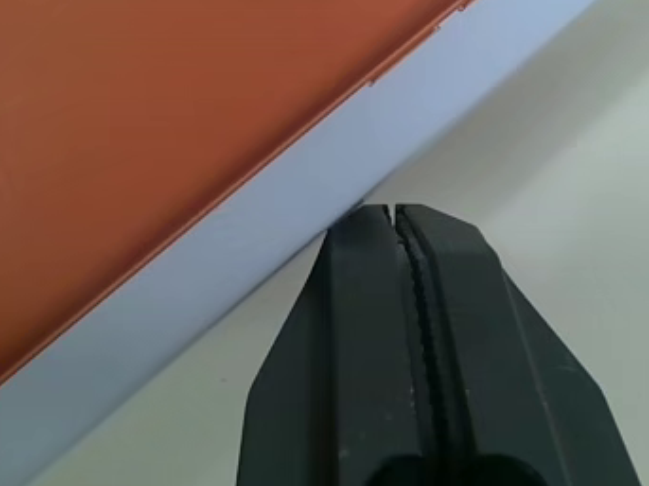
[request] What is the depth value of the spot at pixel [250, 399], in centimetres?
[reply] 6.8 centimetres.
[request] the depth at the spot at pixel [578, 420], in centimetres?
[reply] 6.5 centimetres from the camera.
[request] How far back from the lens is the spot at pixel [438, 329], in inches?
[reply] 2.8 inches from the camera.
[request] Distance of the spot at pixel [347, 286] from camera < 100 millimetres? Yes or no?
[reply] Yes.
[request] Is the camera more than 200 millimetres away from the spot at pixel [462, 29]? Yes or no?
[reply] No.
